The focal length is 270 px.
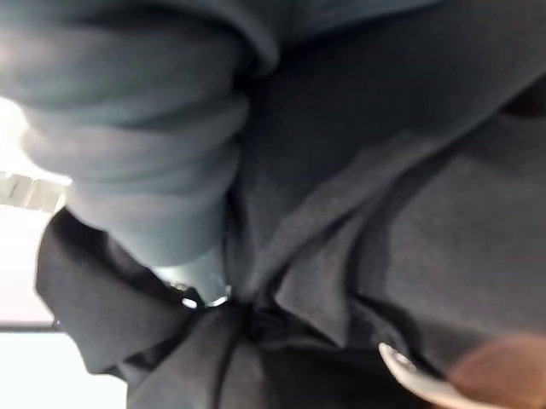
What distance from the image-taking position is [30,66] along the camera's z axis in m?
0.08

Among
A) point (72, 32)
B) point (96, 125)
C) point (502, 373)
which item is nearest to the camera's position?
point (72, 32)

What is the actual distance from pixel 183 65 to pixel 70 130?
1.89 inches

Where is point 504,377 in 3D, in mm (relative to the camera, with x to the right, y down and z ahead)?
(110, 72, 119)

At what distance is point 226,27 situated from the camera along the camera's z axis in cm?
6.8

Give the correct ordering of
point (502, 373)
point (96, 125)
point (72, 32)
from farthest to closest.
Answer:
point (502, 373) → point (96, 125) → point (72, 32)

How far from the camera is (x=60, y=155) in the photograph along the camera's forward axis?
0.326 ft

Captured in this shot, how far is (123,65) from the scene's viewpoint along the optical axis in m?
0.08

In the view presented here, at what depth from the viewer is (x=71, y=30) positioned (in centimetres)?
7.2

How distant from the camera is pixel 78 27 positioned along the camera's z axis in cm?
7.2

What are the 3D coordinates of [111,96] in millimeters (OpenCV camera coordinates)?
(-48, -39, 86)

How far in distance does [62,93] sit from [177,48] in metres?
0.04

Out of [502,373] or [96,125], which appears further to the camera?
[502,373]

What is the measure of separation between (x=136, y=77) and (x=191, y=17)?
2.5cm

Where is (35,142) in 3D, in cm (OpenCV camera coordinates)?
(-8.4, -2.8, 10.0)

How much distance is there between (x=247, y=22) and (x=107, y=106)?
0.05 m

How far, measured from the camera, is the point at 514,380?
0.386ft

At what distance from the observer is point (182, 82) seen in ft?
0.30

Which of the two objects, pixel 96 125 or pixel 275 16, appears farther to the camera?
pixel 96 125

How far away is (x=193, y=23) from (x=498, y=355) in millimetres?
176

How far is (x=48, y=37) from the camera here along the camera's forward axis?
0.240ft

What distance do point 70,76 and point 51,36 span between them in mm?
10
